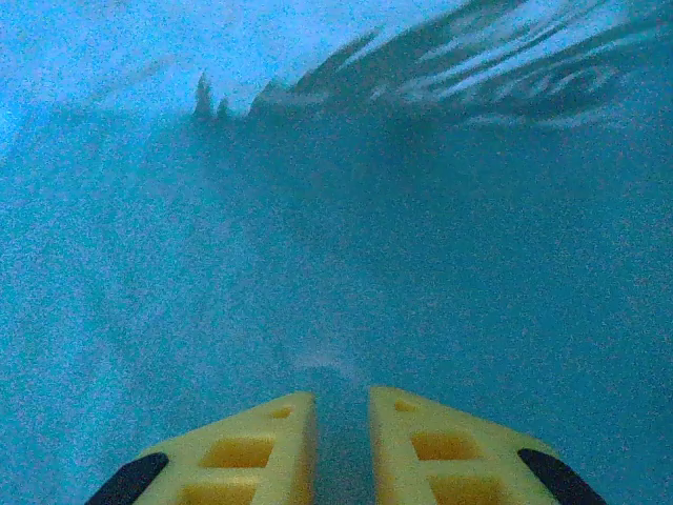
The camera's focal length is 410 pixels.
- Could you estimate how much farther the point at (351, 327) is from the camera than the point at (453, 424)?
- 4.3cm
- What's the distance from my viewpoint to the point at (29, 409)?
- 9.6cm
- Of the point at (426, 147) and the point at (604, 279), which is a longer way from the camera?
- the point at (426, 147)
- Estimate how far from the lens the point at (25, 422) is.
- 9.5cm
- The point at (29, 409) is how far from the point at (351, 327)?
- 8.1cm
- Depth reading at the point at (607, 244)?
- 14.0cm
